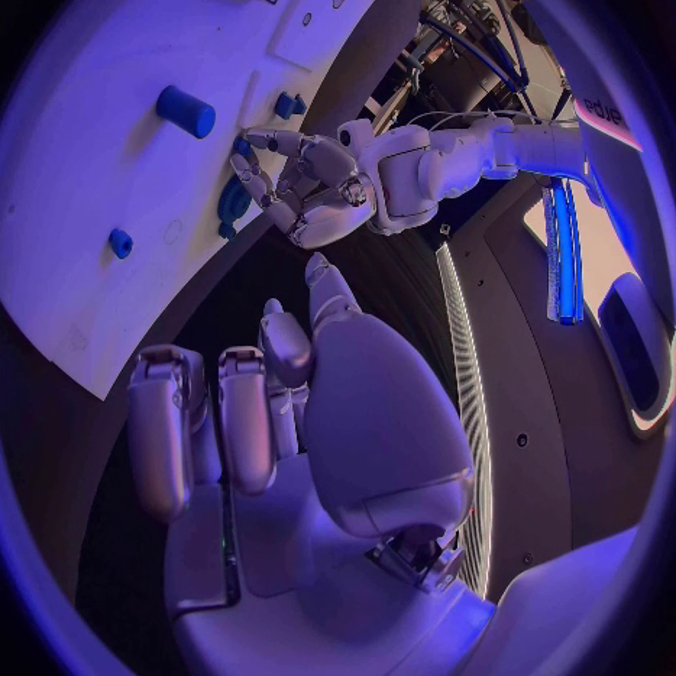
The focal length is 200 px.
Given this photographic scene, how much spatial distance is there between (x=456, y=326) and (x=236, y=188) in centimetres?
224.0

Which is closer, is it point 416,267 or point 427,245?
point 416,267

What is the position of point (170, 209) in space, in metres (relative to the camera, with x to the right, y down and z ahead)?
(-0.149, -0.093, 0.120)

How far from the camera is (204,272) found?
27.3cm

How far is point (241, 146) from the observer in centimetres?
15.3

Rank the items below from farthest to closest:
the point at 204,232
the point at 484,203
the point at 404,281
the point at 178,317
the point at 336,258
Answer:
the point at 484,203, the point at 404,281, the point at 336,258, the point at 178,317, the point at 204,232

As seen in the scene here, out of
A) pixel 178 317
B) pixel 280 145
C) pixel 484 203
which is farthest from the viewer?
pixel 484 203

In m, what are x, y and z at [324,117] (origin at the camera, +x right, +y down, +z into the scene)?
(-0.024, -0.381, 0.318)

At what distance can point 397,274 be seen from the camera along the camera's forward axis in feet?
4.965

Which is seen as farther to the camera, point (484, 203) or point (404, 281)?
point (484, 203)

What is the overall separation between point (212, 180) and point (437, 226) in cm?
301.9

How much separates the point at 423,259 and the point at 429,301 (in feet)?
2.037

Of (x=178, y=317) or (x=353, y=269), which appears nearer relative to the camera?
(x=178, y=317)

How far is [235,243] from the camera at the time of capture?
1.101 ft

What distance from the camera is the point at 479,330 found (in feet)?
5.340

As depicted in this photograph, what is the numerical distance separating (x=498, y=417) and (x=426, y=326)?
850 mm

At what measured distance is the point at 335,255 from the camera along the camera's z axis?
1050 millimetres

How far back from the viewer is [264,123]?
16.4 cm

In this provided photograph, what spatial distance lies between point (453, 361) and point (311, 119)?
1.994m

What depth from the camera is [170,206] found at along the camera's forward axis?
11.8 centimetres

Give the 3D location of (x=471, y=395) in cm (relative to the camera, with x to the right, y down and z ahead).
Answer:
(116.9, 40.5, 145.9)

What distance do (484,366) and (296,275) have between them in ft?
5.506

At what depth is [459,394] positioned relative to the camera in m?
1.566
